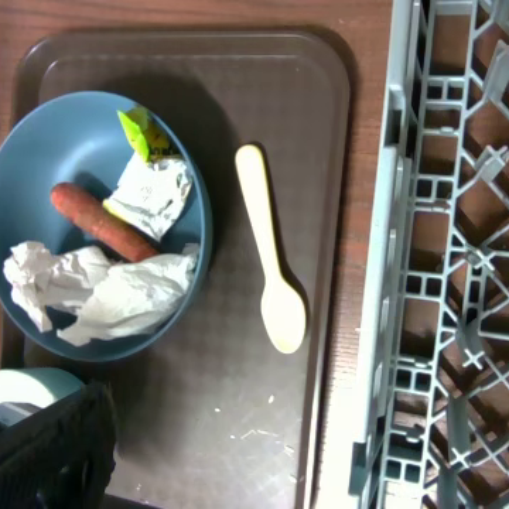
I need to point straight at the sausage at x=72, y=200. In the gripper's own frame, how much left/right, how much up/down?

Shift 8.1 inches left and 1.7 inches down.

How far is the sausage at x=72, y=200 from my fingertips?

That's about 13.7 inches.

